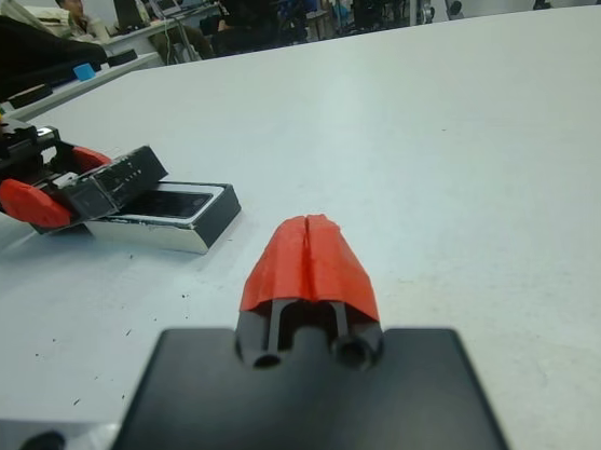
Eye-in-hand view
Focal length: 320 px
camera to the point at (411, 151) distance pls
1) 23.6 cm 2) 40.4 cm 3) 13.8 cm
1)
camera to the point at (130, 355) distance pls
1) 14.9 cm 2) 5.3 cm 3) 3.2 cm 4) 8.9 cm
1)
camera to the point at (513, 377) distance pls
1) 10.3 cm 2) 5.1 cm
1)
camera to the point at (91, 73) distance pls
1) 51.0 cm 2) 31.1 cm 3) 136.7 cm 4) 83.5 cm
4)
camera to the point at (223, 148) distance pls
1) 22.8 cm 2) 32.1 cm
2)
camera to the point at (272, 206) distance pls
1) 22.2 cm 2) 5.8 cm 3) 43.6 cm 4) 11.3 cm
1)
